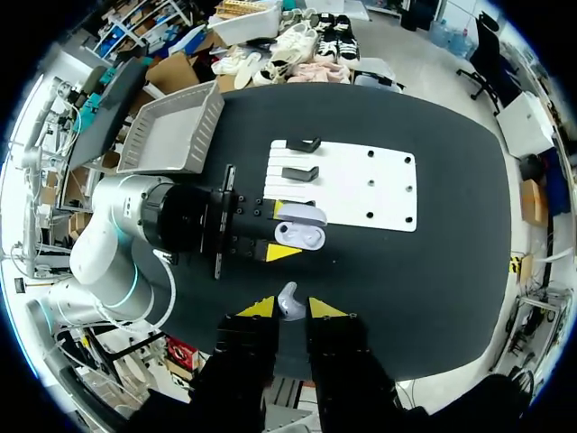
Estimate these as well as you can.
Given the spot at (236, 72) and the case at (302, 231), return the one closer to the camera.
the case at (302, 231)
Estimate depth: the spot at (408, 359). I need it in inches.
approximately 11.6 in
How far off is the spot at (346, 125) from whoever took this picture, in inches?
approximately 13.8 in
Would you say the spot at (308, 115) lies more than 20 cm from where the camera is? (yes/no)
yes
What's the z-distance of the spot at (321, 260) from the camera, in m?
approximately 0.345 m
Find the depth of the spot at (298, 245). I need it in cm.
approximately 18.7 cm
